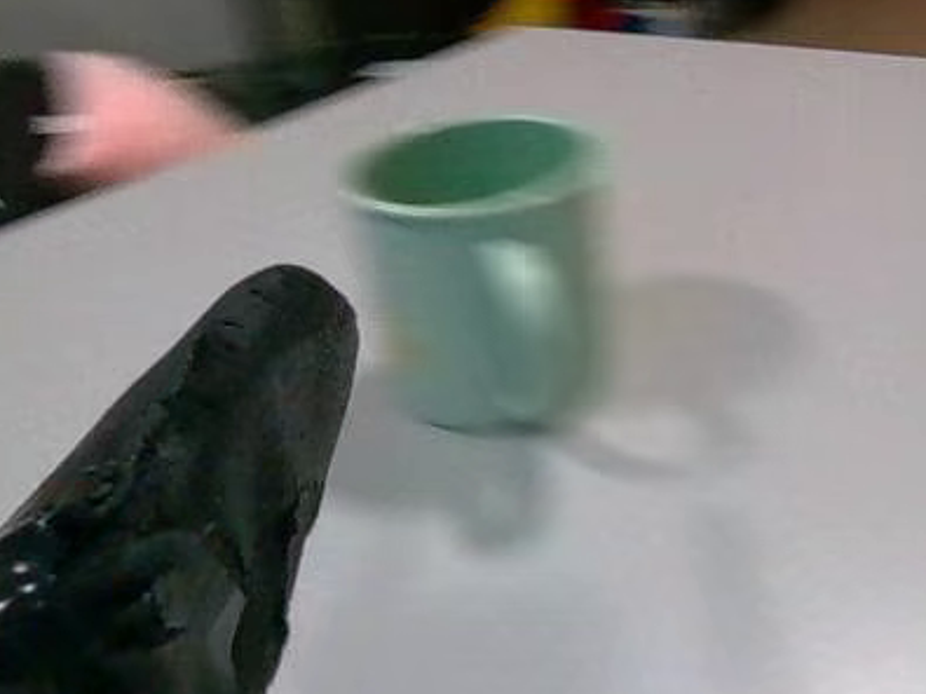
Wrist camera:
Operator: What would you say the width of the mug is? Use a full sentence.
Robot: For the mug, the width is 7 centimetres.
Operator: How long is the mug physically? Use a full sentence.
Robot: The span of the mug along its longest direction is 11 centimetres.
